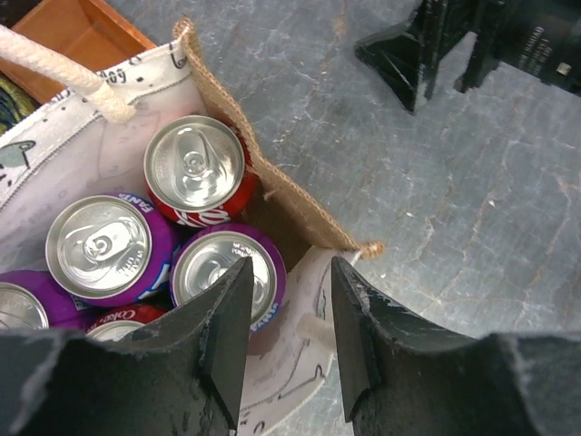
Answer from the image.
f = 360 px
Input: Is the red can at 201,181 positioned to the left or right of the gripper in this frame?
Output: left
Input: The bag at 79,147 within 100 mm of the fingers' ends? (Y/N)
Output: N
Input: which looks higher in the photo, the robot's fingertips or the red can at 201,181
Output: the red can at 201,181
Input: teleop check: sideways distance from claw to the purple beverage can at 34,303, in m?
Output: left: 0.130 m
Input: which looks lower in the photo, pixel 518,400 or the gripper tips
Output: pixel 518,400
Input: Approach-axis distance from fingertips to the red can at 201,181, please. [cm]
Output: 5.7 cm
